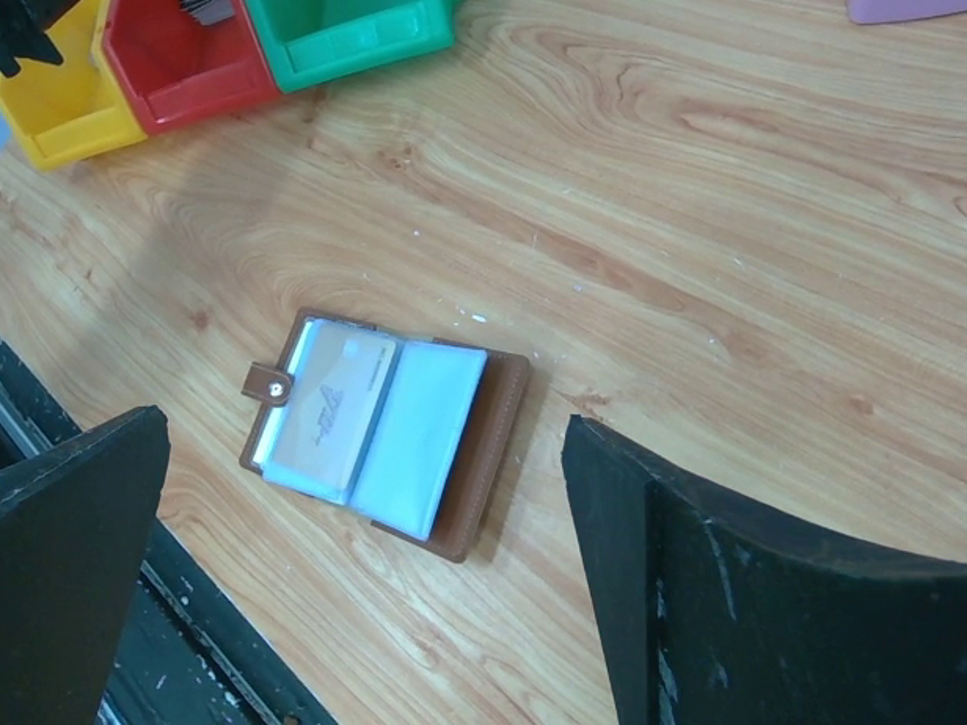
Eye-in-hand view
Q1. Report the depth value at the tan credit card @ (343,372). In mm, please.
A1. 382

